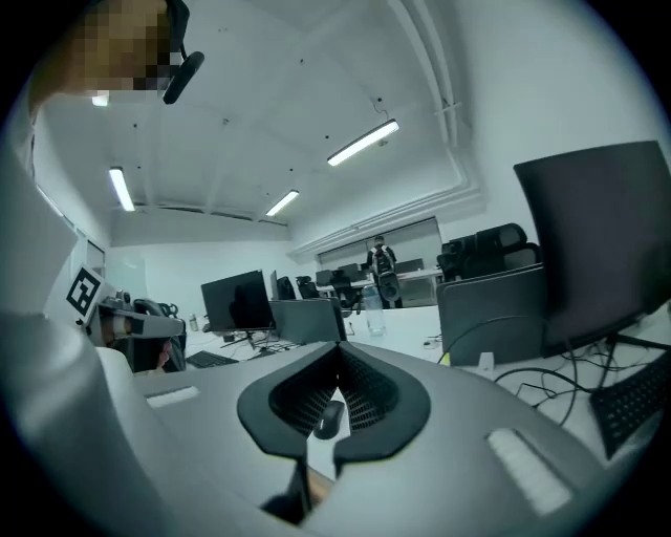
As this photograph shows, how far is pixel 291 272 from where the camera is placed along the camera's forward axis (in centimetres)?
496.0

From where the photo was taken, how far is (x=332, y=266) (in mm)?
4717

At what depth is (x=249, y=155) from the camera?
227.8 centimetres

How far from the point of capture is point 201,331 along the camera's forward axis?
4.260ft

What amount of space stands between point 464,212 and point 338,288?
2900 millimetres

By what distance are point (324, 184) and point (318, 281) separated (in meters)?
2.63

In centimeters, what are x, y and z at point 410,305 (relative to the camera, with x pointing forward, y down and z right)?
(323.1, 89.9, 162.7)

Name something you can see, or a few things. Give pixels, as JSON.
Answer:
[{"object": "black mouse", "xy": [327, 421]}]

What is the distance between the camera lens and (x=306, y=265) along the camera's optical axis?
201.96 inches

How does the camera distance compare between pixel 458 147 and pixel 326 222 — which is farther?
pixel 326 222

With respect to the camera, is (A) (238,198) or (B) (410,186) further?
(A) (238,198)

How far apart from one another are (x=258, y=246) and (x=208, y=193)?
1.96 m

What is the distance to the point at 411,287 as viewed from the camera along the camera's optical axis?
10.462 ft

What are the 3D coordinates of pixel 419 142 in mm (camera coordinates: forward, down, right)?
(2406, -2413, 1629)

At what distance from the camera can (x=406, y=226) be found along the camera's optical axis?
3.25 meters

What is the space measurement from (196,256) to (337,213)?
362.0 cm

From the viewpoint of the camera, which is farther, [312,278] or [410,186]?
[312,278]

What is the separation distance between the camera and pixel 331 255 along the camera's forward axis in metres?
4.70
